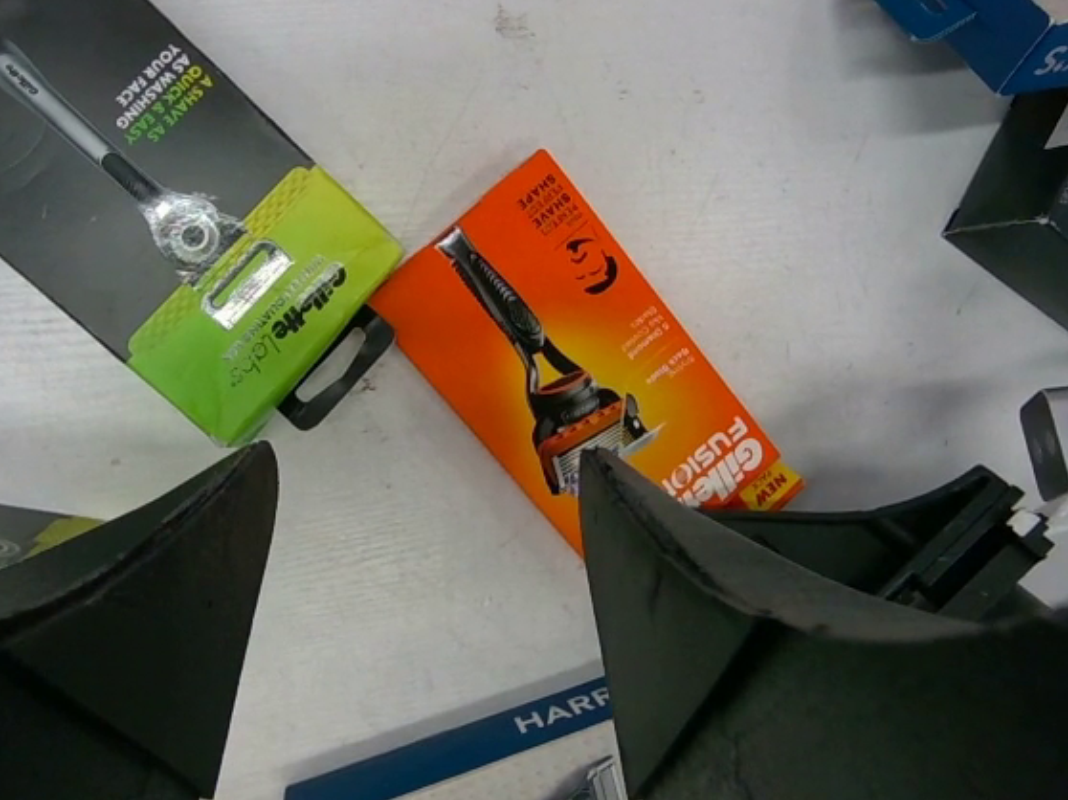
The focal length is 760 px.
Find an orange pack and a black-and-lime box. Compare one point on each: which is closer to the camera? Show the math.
Orange pack: at (525, 314), depth ≈ 31.4 cm
Black-and-lime box: at (20, 81), depth ≈ 24.3 cm
Comparison: 24.3 < 31.4
Closer to the camera: black-and-lime box
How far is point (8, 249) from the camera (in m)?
0.246
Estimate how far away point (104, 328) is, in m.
0.254
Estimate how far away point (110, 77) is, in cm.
24.9
